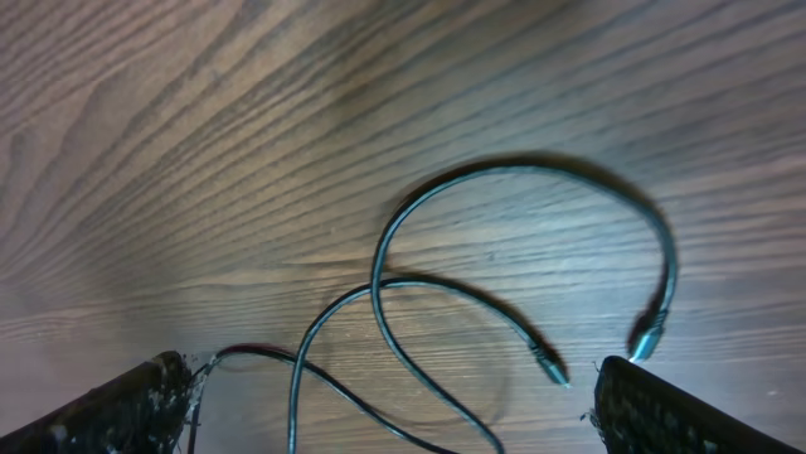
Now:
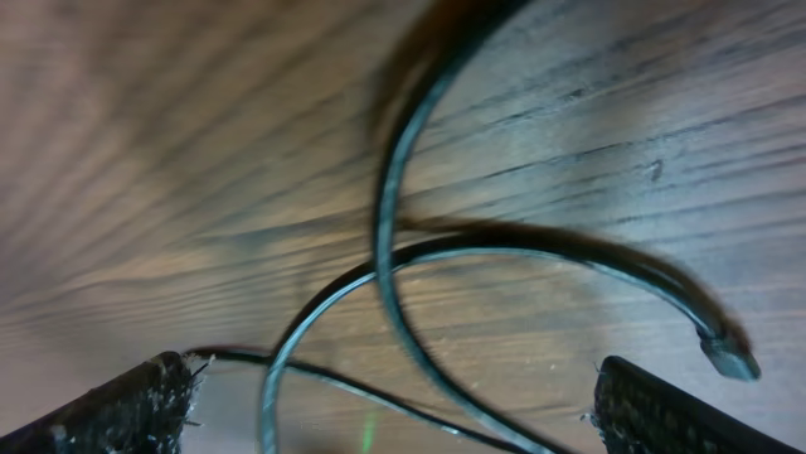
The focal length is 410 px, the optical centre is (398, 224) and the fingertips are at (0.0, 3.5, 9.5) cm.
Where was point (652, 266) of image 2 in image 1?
[501, 305]
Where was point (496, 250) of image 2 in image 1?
[428, 286]
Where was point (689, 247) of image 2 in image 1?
[514, 296]
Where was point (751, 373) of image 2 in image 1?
[564, 380]
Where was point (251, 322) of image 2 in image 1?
[284, 324]
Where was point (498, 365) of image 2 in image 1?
[433, 371]
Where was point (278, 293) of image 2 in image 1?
[311, 303]
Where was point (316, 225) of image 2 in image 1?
[345, 263]
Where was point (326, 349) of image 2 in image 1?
[326, 352]
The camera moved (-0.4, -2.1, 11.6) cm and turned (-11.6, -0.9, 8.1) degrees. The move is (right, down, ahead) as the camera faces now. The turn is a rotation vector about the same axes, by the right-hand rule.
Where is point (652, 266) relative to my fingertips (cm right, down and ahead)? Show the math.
Match in image 1: (501, 305)
Lens distortion: small
With the camera's turn undone = (501, 305) rotated by (11.6, 0.9, -8.1) degrees = (511, 206)
Shift in x = 511 - 652 = -141 px
Pixels from centre = 511 - 398 = 113 px
Depth = (focal length × move right - pixels from centre × move ahead) / shift = (410 × (-0.4) - 113 × 11.6) / (-141) = (-164 - 1310.8) / (-141) = -1474.8 / (-141) = 10.5 cm
Right of the camera = (x - centre x) × depth / focal length = (652 - 398) × 10.5 / 410 = 6.5 cm
Down from the camera = (y - centre y) × depth / focal length = (266 - 224) × 10.5 / 410 = 1.1 cm
Offset = (right, down, depth) - fingertips = (6.5, 1.1, 10.5) - (0.0, 3.5, 9.5) = (6.5, -2.4, 1.0) cm
Would the fingertips close on that exact spot? no
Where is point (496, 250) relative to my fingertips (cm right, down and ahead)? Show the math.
Match in image 1: (428, 286)
Lens distortion: small
With the camera's turn undone = (428, 286) rotated by (11.6, 0.9, -8.1) degrees = (437, 198)
Shift in x = 437 - 496 = -59 px
Pixels from centre = 437 - 398 = 39 px
Depth = (focal length × move right - pixels from centre × move ahead) / shift = (410 × (-0.4) - 39 × 11.6) / (-59) = (-164 - 452.4) / (-59) = -616.4 / (-59) = 10.4 cm
Right of the camera = (x - centre x) × depth / focal length = (496 - 398) × 10.4 / 410 = 2.5 cm
Down from the camera = (y - centre y) × depth / focal length = (250 - 224) × 10.4 / 410 = 0.7 cm
Offset = (right, down, depth) - fingertips = (2.5, 0.7, 10.4) - (0.0, 3.5, 9.5) = (2.5, -2.8, 0.9) cm
Would the fingertips close on that exact spot? no
